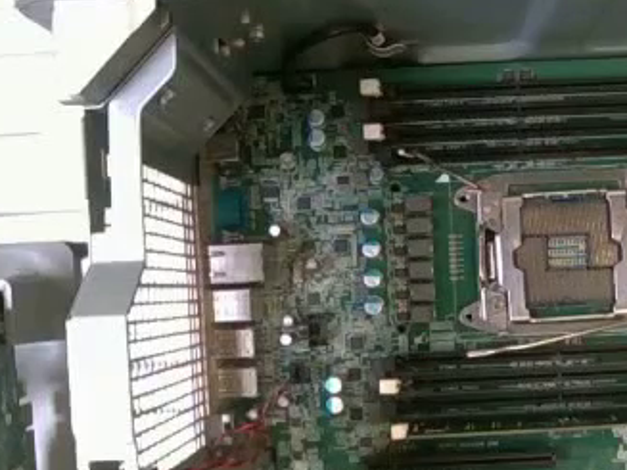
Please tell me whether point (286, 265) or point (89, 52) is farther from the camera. Point (286, 265)
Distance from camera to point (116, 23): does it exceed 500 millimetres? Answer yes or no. No
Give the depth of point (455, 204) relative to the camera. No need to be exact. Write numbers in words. Three hundred fifty-two millimetres
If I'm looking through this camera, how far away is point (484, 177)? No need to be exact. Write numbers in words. Three hundred fifty-one millimetres
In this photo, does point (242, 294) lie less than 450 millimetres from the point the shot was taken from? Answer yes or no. Yes
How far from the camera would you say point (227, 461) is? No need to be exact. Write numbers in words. Three hundred twenty-two millimetres
